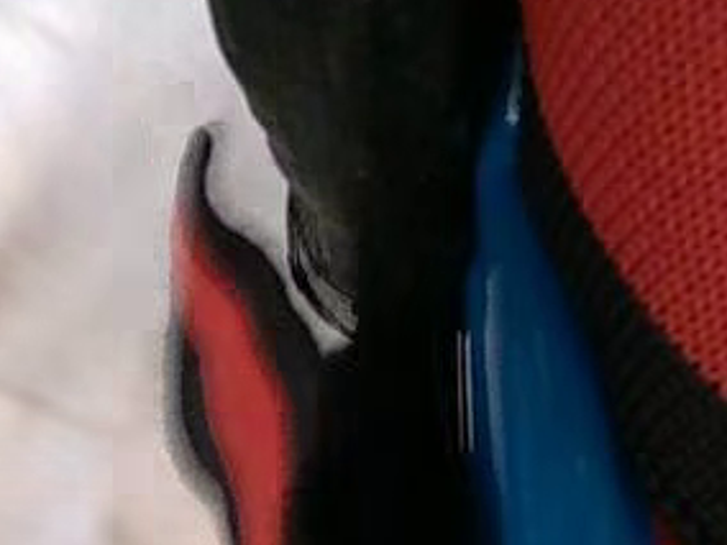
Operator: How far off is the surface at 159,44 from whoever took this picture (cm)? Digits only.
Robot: 80.6
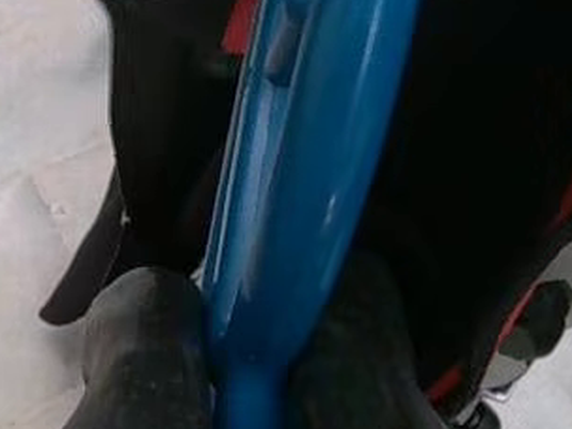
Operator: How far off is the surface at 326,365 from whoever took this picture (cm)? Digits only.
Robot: 7.0
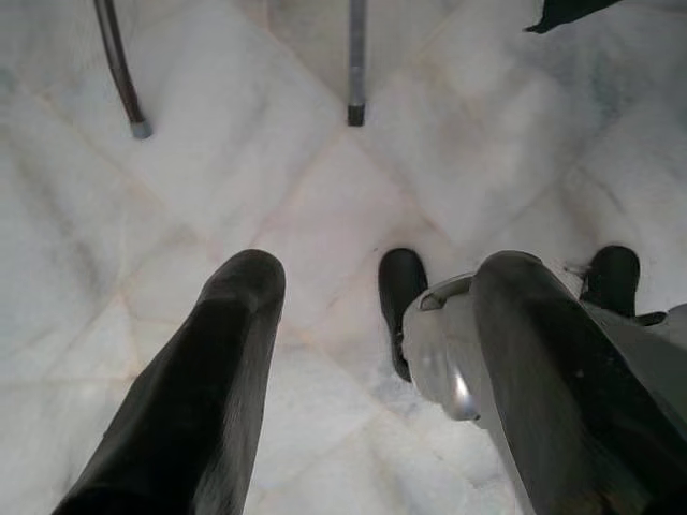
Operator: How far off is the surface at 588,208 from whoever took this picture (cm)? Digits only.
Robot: 62.7
